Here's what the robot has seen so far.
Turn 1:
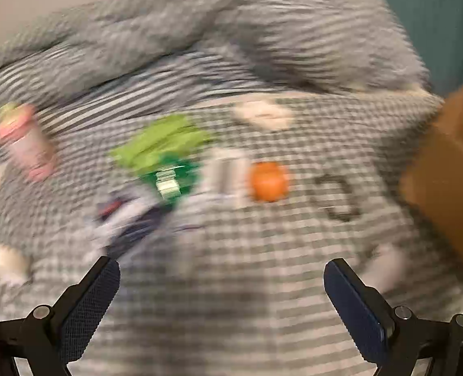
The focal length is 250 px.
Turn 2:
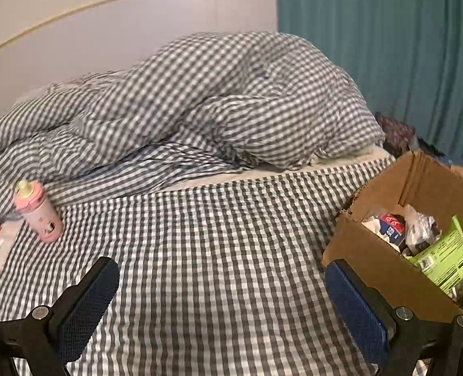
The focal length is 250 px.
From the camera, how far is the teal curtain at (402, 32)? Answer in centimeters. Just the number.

127.8

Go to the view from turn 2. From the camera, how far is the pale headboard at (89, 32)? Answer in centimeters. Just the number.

98.6

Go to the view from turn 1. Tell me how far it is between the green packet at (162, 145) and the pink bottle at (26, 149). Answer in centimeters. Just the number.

26.0

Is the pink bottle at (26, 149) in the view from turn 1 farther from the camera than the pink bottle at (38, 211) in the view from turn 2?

no

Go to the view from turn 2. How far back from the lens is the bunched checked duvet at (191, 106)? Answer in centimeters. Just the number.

51.8

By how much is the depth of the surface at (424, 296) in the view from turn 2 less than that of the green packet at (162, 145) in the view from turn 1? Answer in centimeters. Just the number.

14.4

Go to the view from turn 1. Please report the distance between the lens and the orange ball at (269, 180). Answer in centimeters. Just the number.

31.2

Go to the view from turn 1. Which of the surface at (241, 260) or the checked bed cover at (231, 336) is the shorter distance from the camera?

checked bed cover at (231, 336)

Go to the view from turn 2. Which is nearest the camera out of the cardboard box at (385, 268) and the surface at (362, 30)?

cardboard box at (385, 268)

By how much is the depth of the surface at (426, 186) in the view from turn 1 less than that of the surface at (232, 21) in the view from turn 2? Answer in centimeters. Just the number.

88.2

